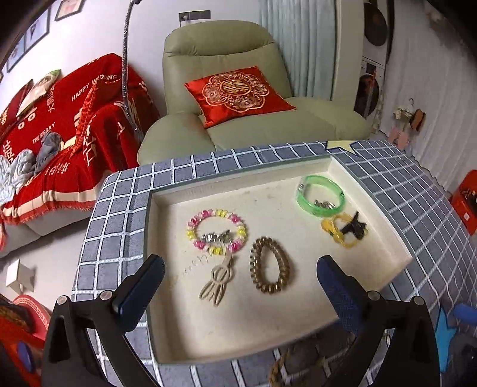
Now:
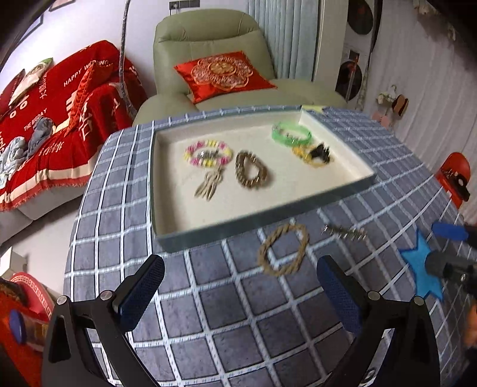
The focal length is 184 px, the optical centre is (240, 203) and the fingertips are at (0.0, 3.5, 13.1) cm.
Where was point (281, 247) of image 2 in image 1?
[295, 362]
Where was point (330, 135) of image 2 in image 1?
[363, 193]
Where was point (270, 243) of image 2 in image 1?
[284, 360]
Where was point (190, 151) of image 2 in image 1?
[194, 224]
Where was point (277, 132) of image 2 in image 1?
[302, 193]
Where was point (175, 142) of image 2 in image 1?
[176, 204]
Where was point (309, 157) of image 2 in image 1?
[341, 234]
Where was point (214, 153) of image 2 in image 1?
[224, 235]
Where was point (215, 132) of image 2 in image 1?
[227, 191]
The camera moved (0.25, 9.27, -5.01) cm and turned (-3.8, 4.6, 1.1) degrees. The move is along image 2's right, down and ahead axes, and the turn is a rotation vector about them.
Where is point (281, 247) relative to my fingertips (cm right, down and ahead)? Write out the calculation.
In image 1: (295, 362)
Lens distortion: too large to triangulate
Estimated depth: about 17.8 cm
Right of the camera: about 4.1 cm
Down from the camera: about 4.4 cm
From the fingertips = (right, down, depth) - fingertips = (4.1, 4.4, 17.8) - (0.0, 3.5, 13.1) = (4.1, 0.9, 4.7) cm
Between the fingers? no
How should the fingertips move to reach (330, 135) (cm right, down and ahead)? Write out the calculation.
In image 1: (363, 193)
Lens distortion: too large to triangulate
Estimated depth: about 28.1 cm
Right of the camera: about 15.7 cm
Down from the camera: about -12.1 cm
From the fingertips = (right, down, depth) - fingertips = (15.7, -12.1, 28.1) - (0.0, 3.5, 13.1) = (15.7, -15.6, 15.0) cm
Between the fingers? no
